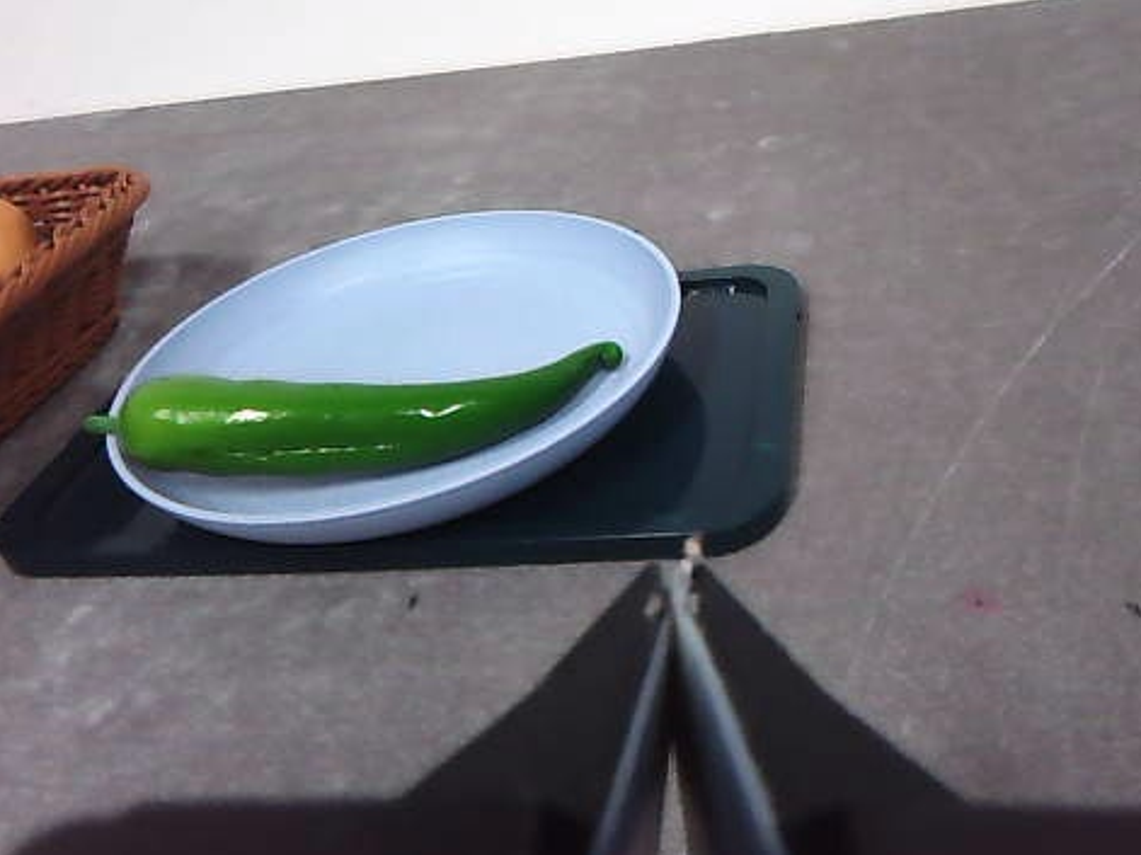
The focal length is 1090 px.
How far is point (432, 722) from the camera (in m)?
0.280
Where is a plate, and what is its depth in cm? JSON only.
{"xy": [485, 294], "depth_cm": 45.0}
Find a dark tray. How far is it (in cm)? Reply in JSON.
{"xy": [698, 458], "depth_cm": 35.1}
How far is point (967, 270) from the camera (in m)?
0.426
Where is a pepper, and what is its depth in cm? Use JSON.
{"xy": [178, 422], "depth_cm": 33.9}
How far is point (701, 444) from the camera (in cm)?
35.7
